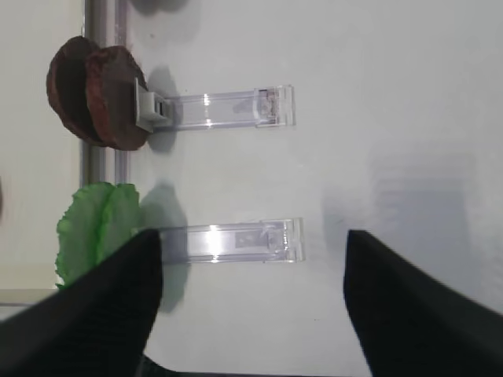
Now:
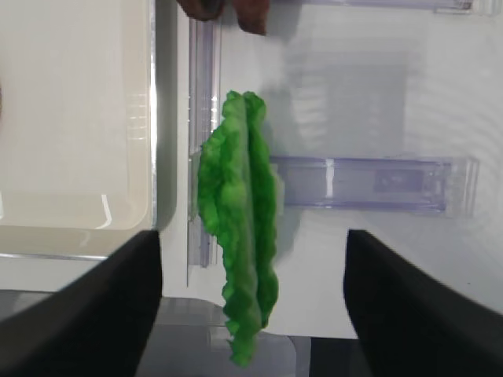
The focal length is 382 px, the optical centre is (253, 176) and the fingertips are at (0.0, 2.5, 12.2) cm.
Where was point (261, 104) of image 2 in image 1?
[133, 190]
